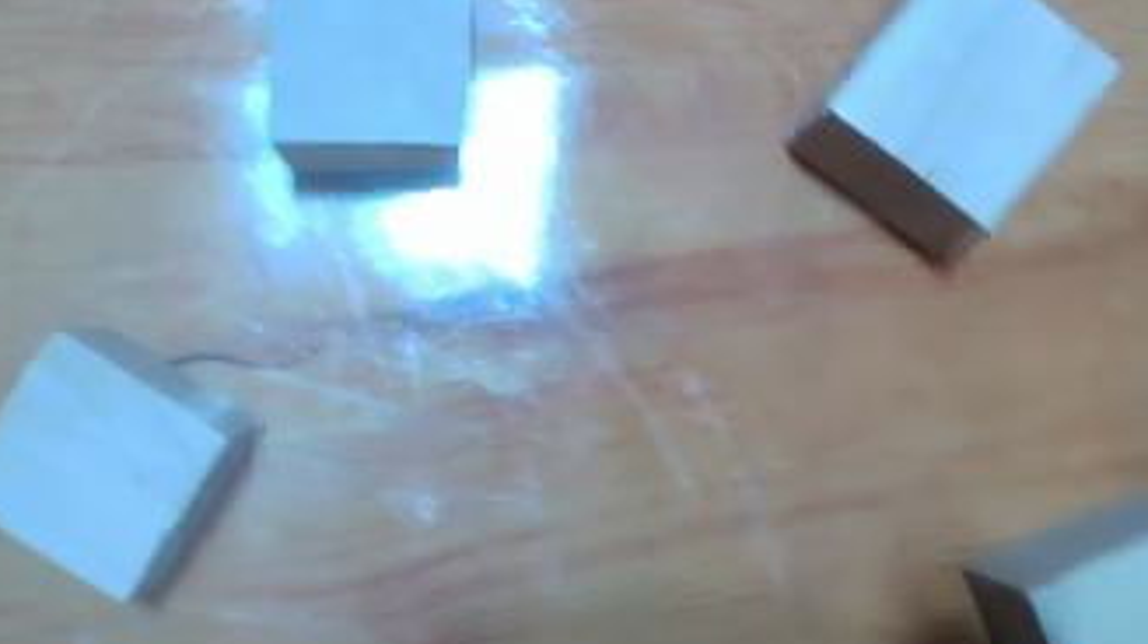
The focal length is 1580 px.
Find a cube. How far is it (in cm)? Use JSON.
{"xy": [971, 92], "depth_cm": 37.7}
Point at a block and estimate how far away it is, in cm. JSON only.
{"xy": [1125, 621], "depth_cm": 38.0}
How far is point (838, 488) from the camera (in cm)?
42.8
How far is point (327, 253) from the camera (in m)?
0.43
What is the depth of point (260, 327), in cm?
42.7
